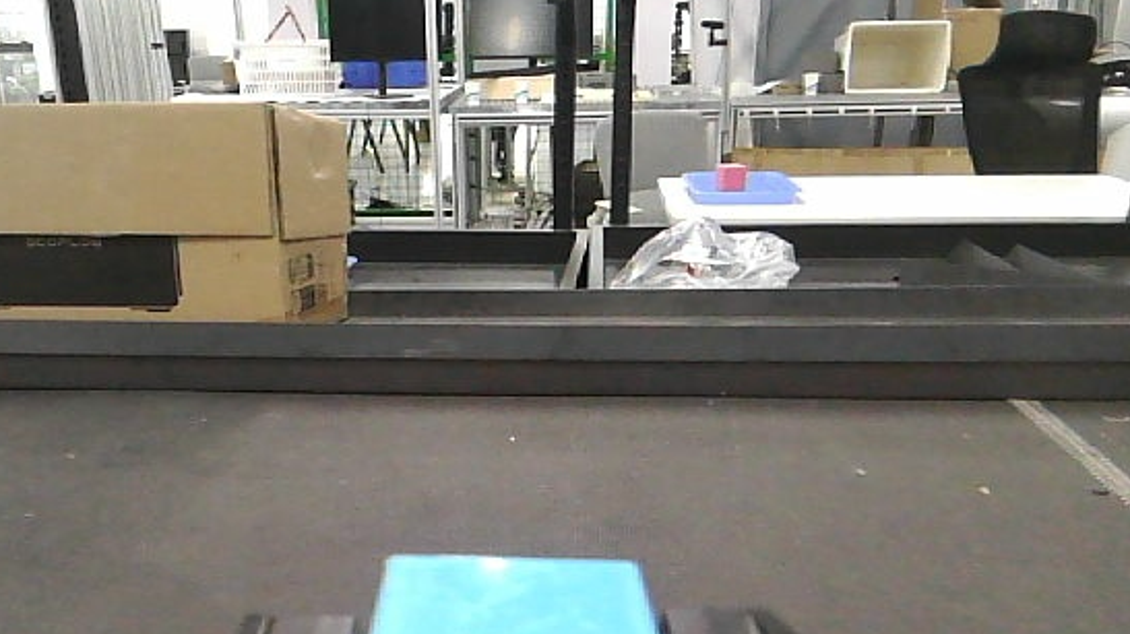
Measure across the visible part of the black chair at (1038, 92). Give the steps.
Physical span ≈ 35.8 cm
Edges: (959, 92), (1100, 92)
Apparent span = 1100 - 959 = 141 px
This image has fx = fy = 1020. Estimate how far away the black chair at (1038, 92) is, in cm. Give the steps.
Depth = focal length · physical span / apparent span = 1020 · 35.8 / 141 = 259.0 cm
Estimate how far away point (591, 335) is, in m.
0.986
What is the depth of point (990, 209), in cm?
197.1
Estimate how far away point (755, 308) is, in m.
1.260
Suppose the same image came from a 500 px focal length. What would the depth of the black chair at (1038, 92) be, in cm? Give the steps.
Depth = focal length · physical span / apparent span = 500 · 35.8 / 141 = 127.0 cm
